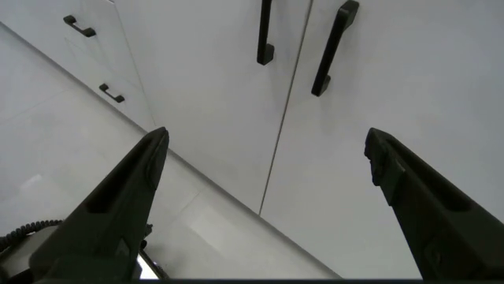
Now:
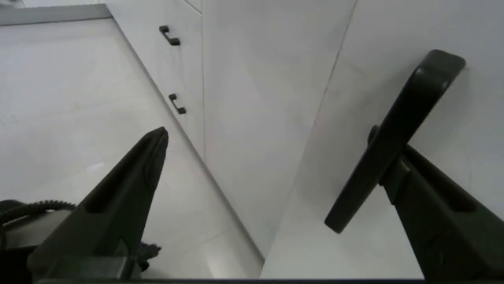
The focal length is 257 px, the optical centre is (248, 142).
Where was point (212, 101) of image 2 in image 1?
[151, 83]
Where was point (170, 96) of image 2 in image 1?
[101, 87]
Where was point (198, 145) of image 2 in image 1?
[148, 126]
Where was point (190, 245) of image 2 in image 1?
[173, 214]
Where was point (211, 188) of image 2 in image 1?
[173, 160]
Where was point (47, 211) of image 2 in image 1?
[28, 235]
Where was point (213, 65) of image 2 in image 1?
[142, 50]
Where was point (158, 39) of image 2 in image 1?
[64, 28]
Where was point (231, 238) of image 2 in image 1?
[206, 195]
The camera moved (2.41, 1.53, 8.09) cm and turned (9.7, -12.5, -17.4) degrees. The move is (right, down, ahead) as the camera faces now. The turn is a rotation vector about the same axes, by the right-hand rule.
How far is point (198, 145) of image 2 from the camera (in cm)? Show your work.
Match in image 1: (148, 126)
Lens distortion: small
Corrected for the turn = (148, 126) rotated by (-9.7, 12.5, 17.4) degrees = (210, 149)
Disparity in x = 210 − 198 = 12 px
Pixels from centre = 210 − 248 = -38 px
Depth = (focal length × move right − pixels from centre × move ahead) / disparity = (257 × 2.41 − (-38) × 8.09) / 12 = (619.37 − (-307.42)) / 12 = 926.79 / 12 = 77.2 cm
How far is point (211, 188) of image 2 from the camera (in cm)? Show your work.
Match in image 1: (173, 160)
Lens distortion: small
Corrected for the turn = (173, 160) rotated by (-9.7, 12.5, 17.4) degrees = (221, 188)
Disparity in x = 221 − 211 = 10 px
Pixels from centre = 221 − 248 = -27 px
Depth = (focal length × move right − pixels from centre × move ahead) / disparity = (257 × 2.41 − (-27) × 8.09) / 10 = (619.37 − (-218.43)) / 10 = 837.8 / 10 = 83.8 cm
